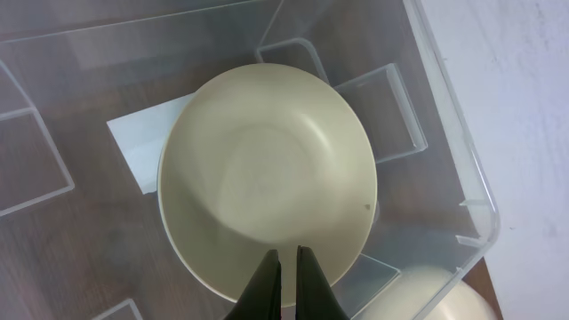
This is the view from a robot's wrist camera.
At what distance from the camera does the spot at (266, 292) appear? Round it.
about 7 cm
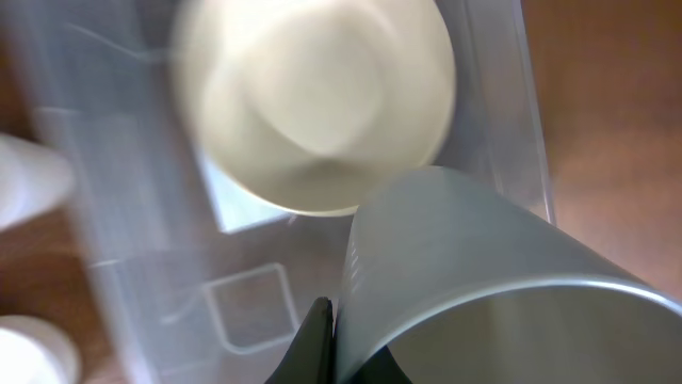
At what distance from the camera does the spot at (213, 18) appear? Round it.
about 26 cm
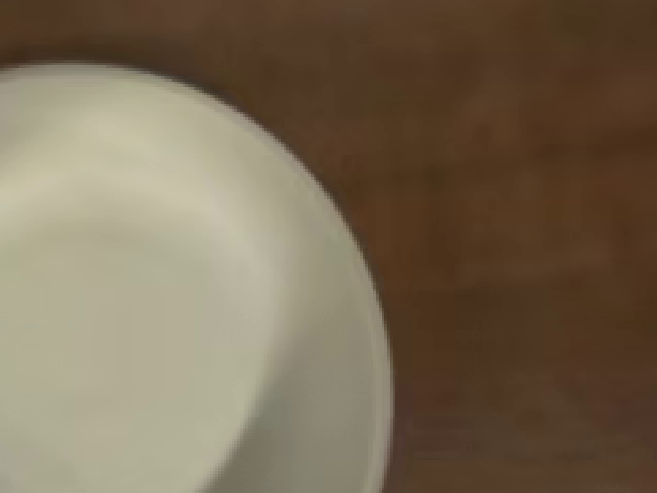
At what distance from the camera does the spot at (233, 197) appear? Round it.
about 30 cm
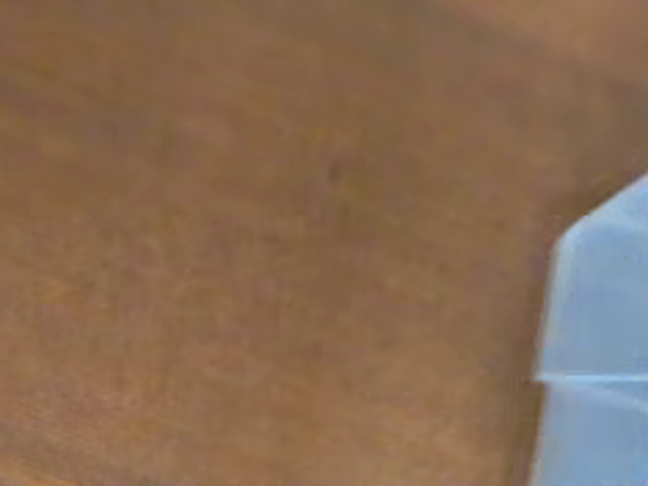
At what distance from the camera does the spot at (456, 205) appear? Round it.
about 38 cm
